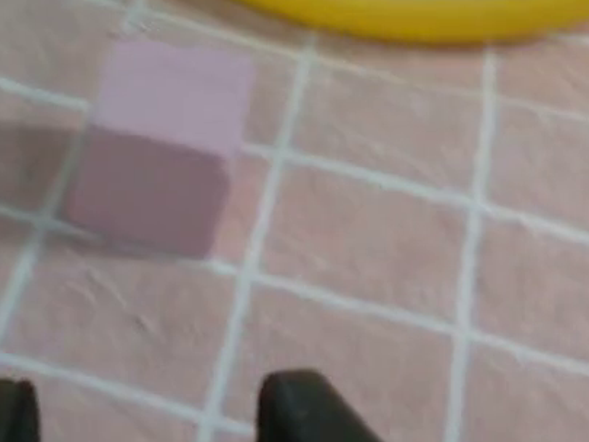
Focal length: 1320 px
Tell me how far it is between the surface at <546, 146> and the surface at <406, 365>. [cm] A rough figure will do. 9 cm
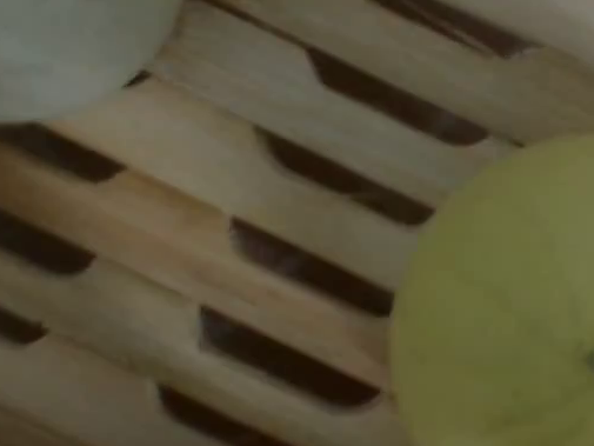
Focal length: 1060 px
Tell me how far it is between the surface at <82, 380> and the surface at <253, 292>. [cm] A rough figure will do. 3 cm
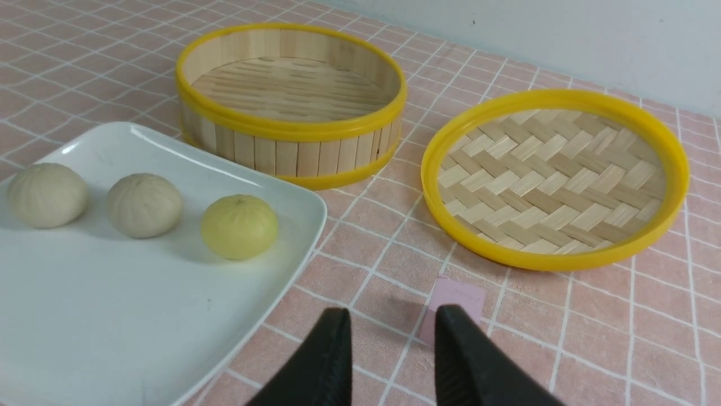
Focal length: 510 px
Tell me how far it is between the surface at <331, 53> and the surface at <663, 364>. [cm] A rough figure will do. 45 cm
